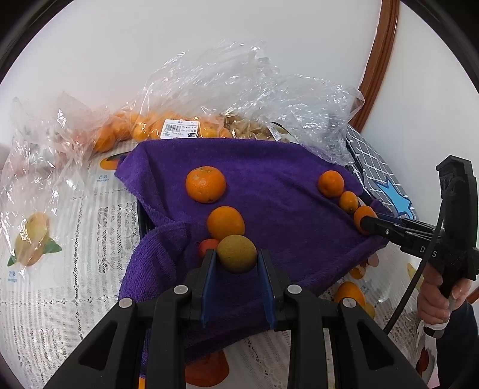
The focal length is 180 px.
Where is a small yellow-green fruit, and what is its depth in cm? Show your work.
Position in the image: (236, 257)
Opposite edges: (231, 235), (243, 272)
Apparent size = √((243 - 231)² + (272 - 235)²) = 39 px
True size ≈ 2.6 cm
Distance from the camera = focal length · true size / apparent size = 180 · 2.6 / 39 = 12.0 cm
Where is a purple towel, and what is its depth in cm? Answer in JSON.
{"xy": [284, 209], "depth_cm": 21.5}
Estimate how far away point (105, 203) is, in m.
0.16
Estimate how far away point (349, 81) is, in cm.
43.9
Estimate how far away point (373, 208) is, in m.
0.24
